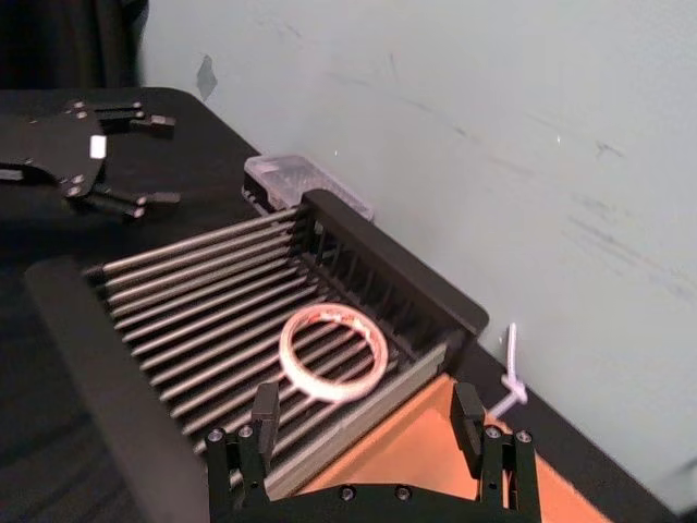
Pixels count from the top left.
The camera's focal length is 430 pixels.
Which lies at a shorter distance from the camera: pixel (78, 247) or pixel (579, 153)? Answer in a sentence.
Pixel (579, 153) is nearer the lens.
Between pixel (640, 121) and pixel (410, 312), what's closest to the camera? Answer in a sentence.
The closer one is pixel (640, 121).
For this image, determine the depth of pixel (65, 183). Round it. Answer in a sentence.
It's 0.29m away.
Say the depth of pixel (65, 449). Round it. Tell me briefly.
0.28m or so.
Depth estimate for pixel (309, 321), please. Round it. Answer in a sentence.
It's roughly 0.39m from the lens.
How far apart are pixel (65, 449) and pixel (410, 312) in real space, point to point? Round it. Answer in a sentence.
The distance is about 0.27m.
